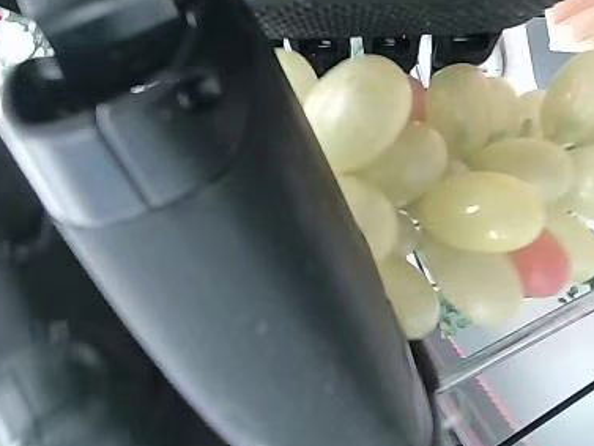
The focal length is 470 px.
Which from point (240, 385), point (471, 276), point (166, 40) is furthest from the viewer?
point (471, 276)

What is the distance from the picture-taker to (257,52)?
0.061m

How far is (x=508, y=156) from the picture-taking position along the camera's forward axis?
12.2 centimetres

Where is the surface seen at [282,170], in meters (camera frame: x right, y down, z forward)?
(-0.002, -0.007, 0.064)

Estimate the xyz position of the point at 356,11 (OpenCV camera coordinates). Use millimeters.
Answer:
(10, -35, 76)

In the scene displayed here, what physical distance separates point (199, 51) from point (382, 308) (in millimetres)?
52

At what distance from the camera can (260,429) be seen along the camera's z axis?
0.081 meters

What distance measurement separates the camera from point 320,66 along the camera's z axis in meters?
0.124

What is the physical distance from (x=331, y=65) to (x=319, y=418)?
8.4 cm

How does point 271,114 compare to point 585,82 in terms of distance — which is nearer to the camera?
point 271,114

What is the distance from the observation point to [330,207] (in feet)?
0.239

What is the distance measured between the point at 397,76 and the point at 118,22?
68 mm

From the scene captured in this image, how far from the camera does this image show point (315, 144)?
2.84 inches

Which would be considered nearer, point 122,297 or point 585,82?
point 122,297

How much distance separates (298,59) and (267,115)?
6.2 centimetres

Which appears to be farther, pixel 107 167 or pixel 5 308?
pixel 5 308

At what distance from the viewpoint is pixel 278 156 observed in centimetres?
6.3

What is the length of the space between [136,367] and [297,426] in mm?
32

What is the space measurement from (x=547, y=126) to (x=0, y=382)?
5.50 inches

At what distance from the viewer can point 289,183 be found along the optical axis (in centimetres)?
6.5

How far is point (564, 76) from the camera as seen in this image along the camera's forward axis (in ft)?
0.443

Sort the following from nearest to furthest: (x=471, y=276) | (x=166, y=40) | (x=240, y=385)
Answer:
(x=166, y=40) → (x=240, y=385) → (x=471, y=276)

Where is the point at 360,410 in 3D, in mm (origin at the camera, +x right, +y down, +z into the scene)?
(11, 32, 83)
